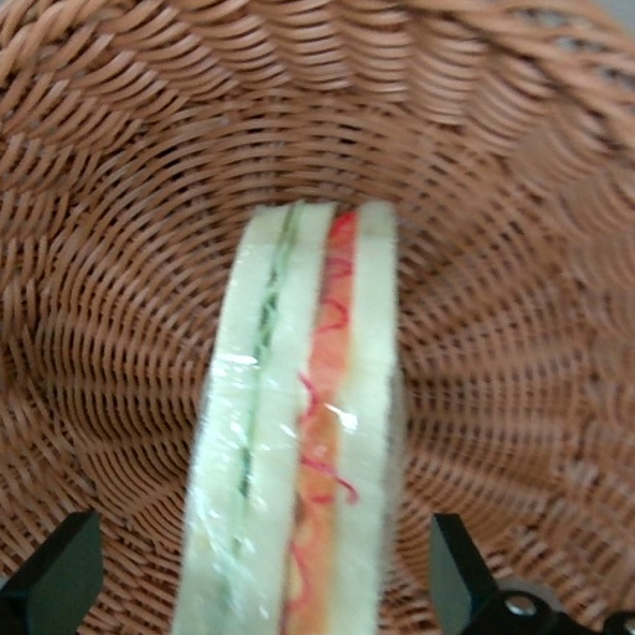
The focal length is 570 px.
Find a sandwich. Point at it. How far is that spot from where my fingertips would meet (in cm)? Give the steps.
Where the fingertips would meet: at (269, 522), depth: about 16.3 cm
Sandwich: at (292, 452), depth: about 13.6 cm
Ahead = object depth - fingertip depth = 13.6 - 16.3 = -2.7 cm
Right of the fingertips: about 0.7 cm
Down from the fingertips: about -2.6 cm
Total distance = sqrt(ahead^2 + right^2 + down^2) = sqrt((-2.7)^2 + 0.7^2 + (-2.6)^2) = 3.8 cm
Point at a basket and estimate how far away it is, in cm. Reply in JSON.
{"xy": [28, 273], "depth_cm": 21.9}
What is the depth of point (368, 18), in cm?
14.6
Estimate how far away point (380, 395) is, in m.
0.140
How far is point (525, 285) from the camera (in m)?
0.195
